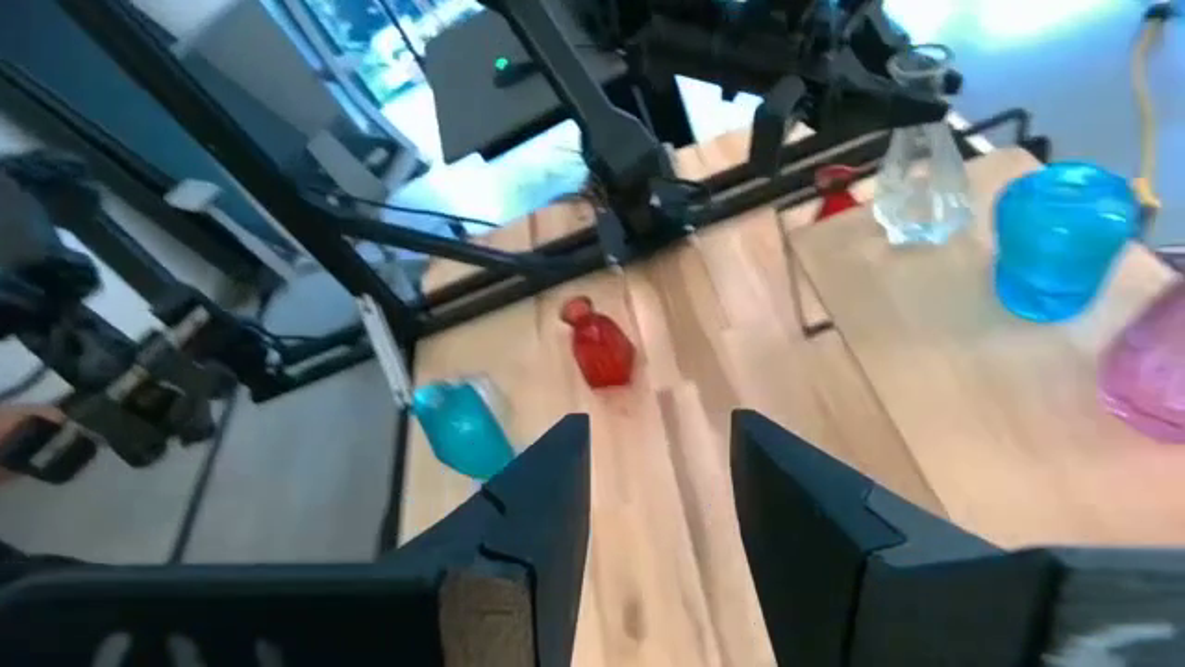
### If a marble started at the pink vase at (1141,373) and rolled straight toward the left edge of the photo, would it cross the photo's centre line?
Yes

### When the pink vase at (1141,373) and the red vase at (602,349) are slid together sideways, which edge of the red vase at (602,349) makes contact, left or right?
Right

